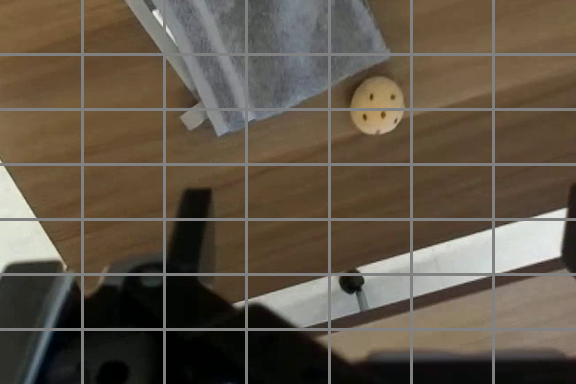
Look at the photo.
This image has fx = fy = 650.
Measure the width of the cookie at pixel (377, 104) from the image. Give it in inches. Approximately 2.0 inches.
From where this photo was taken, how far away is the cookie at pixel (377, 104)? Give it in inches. Approximately 22.8 inches.
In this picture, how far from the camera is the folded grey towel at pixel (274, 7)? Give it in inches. Approximately 21.5 inches.
